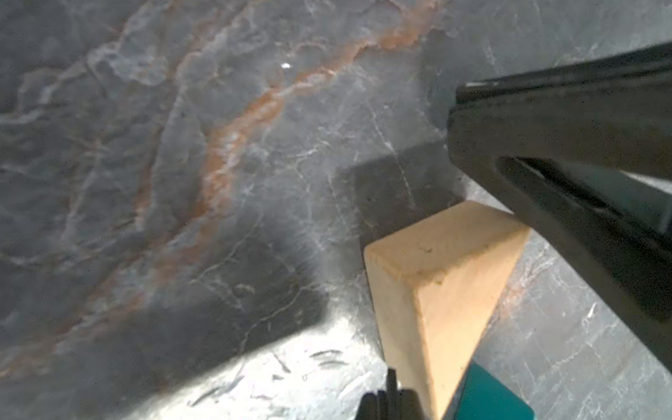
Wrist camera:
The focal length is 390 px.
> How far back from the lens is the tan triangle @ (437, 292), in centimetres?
9.7 cm
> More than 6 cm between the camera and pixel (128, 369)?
Yes
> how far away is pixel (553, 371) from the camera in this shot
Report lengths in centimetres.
16.5 cm
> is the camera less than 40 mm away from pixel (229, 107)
No
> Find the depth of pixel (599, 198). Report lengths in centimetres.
8.7 cm
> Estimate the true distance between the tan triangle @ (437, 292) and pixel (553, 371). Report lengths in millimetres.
109 mm
